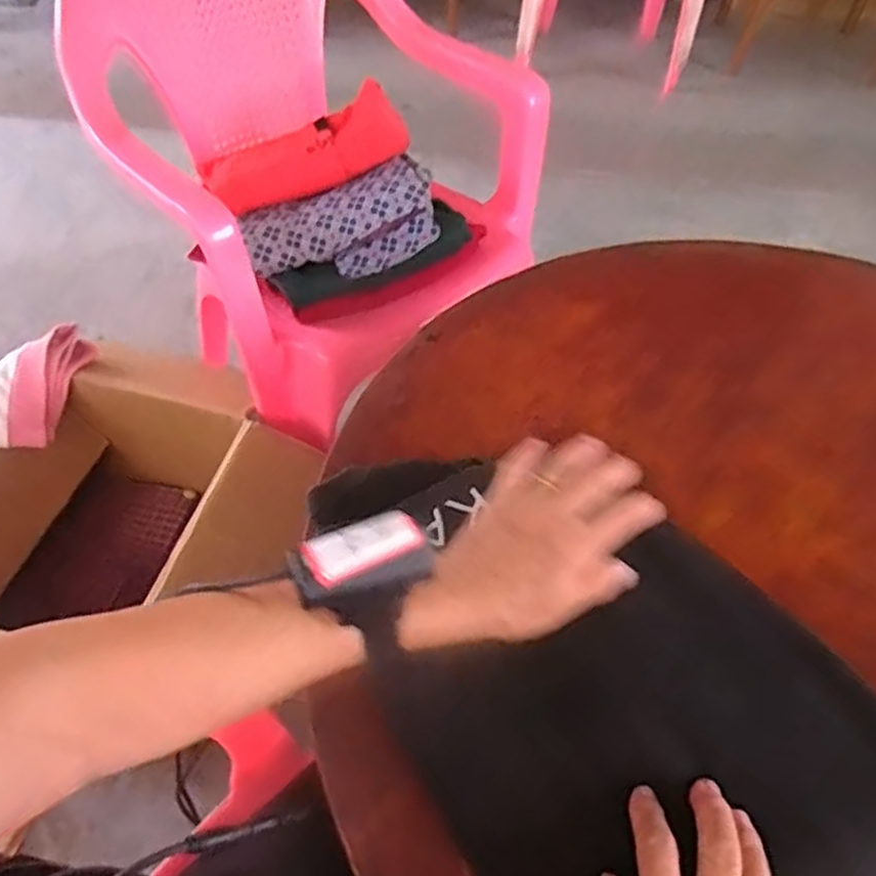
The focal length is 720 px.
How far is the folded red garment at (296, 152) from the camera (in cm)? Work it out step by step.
Opposite edges: (219, 200), (395, 108)
Actual size ≈ 25.0 cm
Size in pixels = √((395 - 219)² + (200 - 108)²) = 199 px
Distance from the camera = focal length × actual size / size in pixels = 720 × 25.0 / 199 = 90.5 cm
